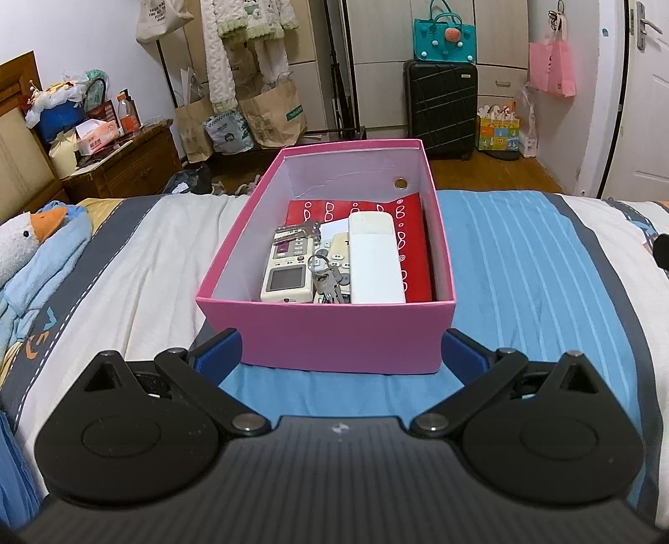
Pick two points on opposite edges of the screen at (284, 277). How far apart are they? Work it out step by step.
Physical span ≈ 3.9 cm
Edge pixels: (268, 279), (305, 276)
Span in pixels = √((305 − 268)² + (279 − 276)²) = 37 px
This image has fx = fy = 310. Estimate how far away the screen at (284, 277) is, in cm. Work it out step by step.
Depth = focal length × physical span / span in pixels = 310 × 3.9 / 37 = 32.7 cm
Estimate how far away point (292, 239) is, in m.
0.379
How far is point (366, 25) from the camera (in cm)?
123.3
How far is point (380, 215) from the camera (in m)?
0.357
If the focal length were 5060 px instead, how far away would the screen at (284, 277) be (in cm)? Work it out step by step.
Depth = focal length × physical span / span in pixels = 5060 × 3.9 / 37 = 533.4 cm
